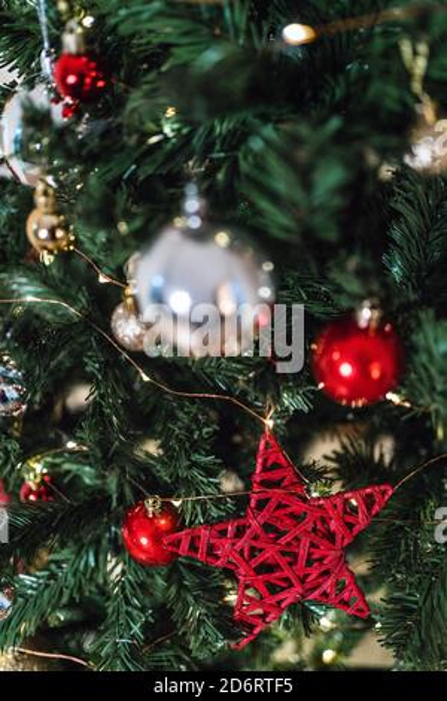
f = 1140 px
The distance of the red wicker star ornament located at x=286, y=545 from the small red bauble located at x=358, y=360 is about 6.9 inches.
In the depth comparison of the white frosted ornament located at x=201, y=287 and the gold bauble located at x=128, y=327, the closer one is the white frosted ornament.
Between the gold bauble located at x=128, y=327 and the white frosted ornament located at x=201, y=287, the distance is 7.2 inches.
